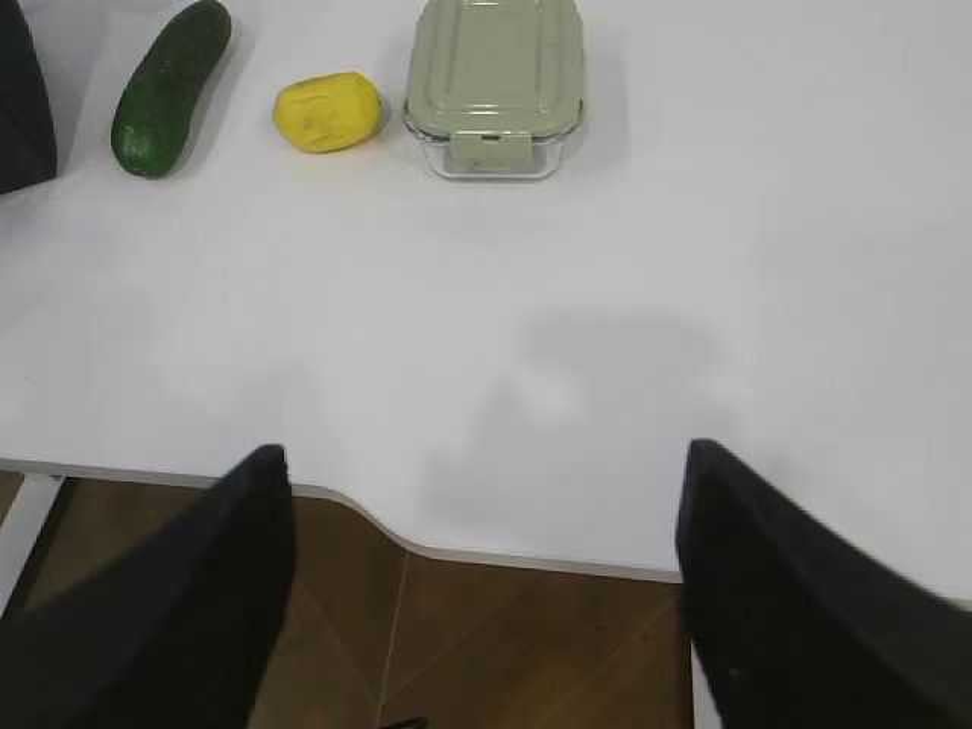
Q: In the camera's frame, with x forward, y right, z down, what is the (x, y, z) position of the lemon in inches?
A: (18.5, -4.1, -5.5)
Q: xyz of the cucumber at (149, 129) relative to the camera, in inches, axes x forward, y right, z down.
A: (18.4, -8.3, -5.1)
